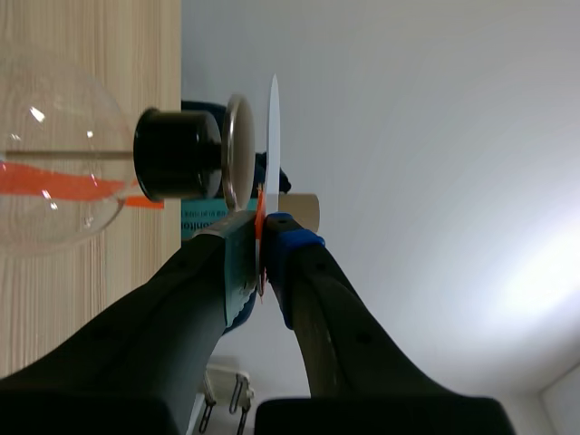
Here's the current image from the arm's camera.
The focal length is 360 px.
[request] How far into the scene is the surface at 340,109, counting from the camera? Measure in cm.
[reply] 93.1 cm
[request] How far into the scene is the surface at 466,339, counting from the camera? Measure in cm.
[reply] 170.8 cm
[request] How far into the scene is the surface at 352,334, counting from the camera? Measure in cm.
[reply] 6.8 cm
